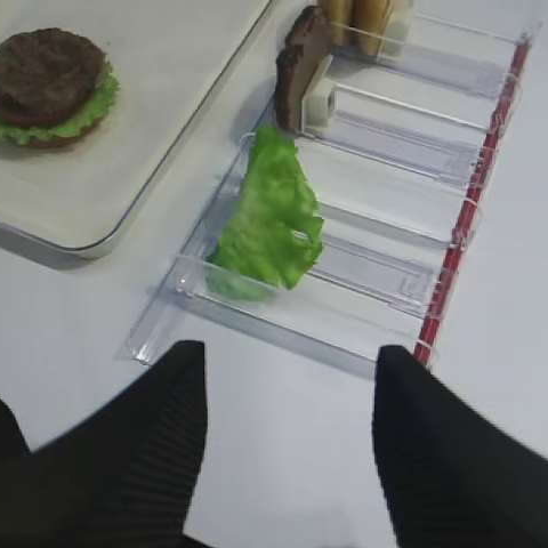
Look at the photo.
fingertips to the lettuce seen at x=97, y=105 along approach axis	35.0cm.
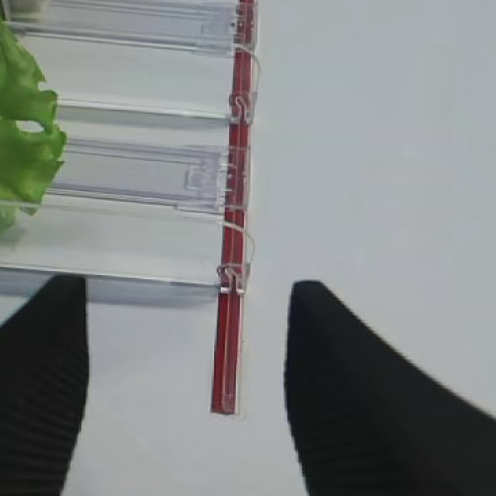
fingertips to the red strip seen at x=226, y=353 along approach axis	13.9cm.
